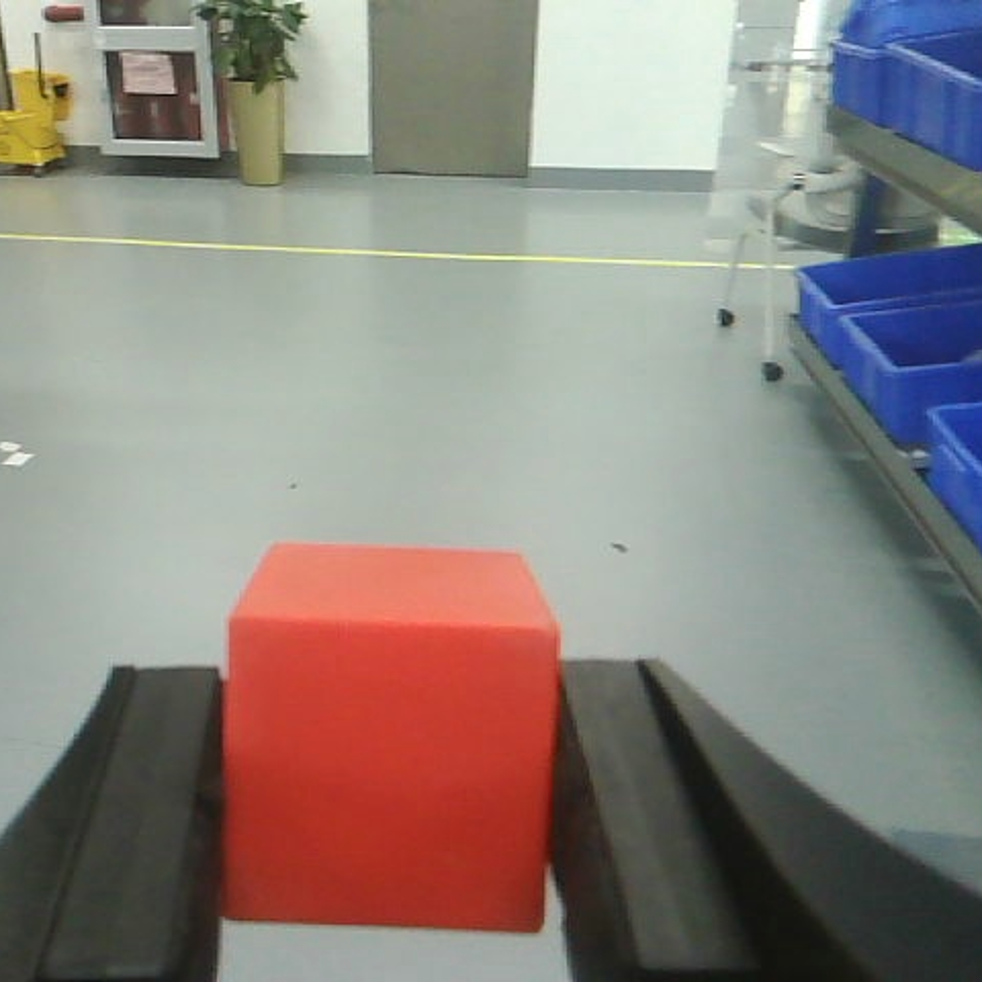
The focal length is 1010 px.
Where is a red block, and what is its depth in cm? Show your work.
Location: (391, 686)
Edges: (382, 923), (397, 549)
Size in the image = sqrt((397 - 382)^2 + (923 - 549)^2) = 374 px
Physical size: about 4.1 cm
Depth = focal length * physical size / size in the image = 1010 * 4.1 / 374 = 11.1 cm
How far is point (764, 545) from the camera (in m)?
2.04
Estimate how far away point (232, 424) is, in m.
2.60
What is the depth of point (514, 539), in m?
2.05
